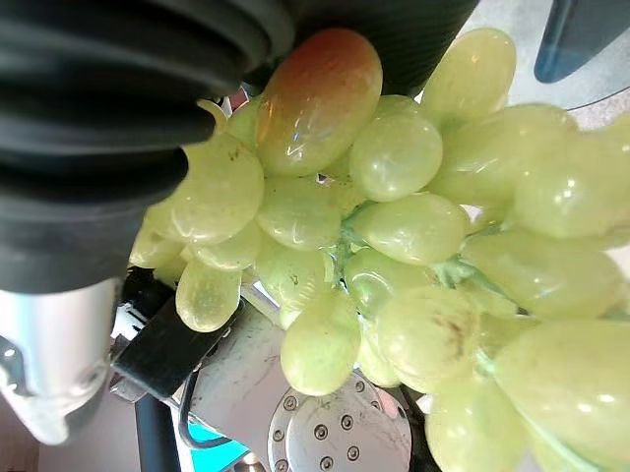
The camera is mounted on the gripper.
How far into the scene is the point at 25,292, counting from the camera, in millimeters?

69 mm

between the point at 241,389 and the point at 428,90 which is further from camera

The point at 241,389

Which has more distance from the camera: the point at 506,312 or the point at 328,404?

The point at 328,404

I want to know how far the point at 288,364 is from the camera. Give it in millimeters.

102 mm

